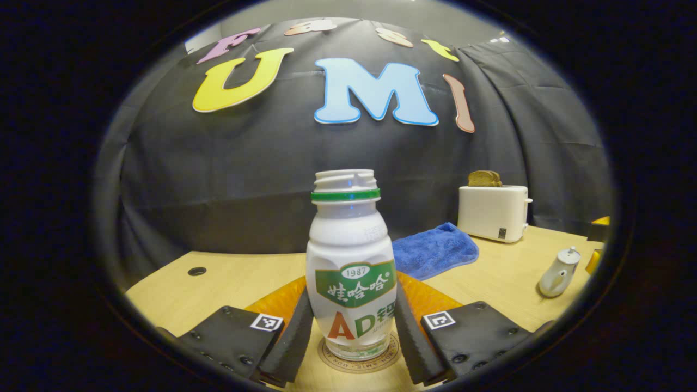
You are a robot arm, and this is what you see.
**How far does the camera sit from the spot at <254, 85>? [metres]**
0.349 m

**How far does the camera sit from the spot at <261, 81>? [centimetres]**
35.1 cm

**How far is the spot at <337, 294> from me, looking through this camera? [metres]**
0.081 m

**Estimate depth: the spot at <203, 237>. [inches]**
15.4 in

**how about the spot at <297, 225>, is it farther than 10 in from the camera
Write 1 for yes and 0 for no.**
1

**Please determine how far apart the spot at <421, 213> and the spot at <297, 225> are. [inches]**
14.3 in

